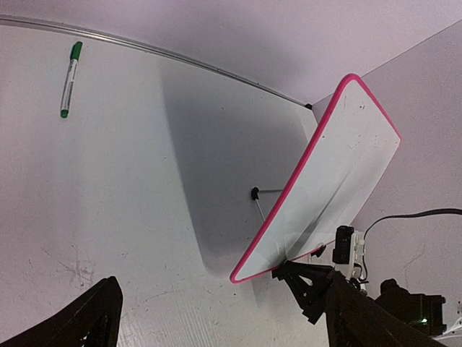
- Identify whether the end effector should move up or down in the wrist image to point at the marker located at 70,79.
- up
- Does the TCP fall short of the board located at 340,166 after 11 centimetres along its heading?
- yep
- Is the marker located at 70,79 left or right of the robot hand?
- left
